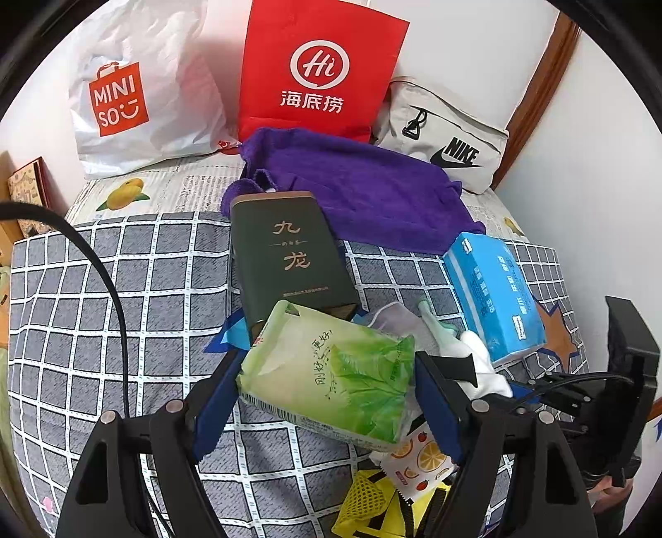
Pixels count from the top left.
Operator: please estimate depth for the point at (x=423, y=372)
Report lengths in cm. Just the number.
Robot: 9.6
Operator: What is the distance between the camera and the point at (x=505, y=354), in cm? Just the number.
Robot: 20.0
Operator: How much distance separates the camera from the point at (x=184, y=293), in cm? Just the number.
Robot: 20.3
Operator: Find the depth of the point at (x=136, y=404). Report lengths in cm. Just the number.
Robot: 14.2
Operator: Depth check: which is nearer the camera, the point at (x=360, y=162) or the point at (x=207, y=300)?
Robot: point at (x=207, y=300)
